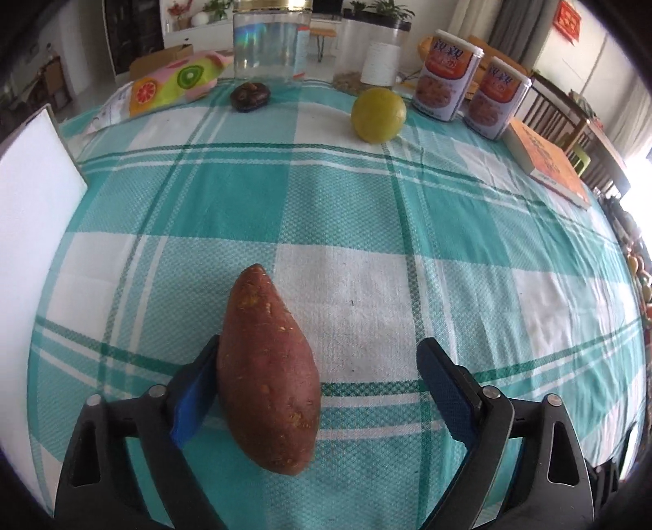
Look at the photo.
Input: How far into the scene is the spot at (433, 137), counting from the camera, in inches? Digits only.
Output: 9.0
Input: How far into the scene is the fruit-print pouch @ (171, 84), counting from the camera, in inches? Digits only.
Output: 7.5
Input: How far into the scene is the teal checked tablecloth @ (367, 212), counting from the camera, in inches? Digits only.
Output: 6.4
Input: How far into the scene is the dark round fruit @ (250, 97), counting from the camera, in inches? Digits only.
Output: 7.9
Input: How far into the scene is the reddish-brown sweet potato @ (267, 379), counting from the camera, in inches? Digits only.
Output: 3.0
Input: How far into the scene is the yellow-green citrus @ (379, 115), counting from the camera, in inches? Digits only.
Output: 6.8
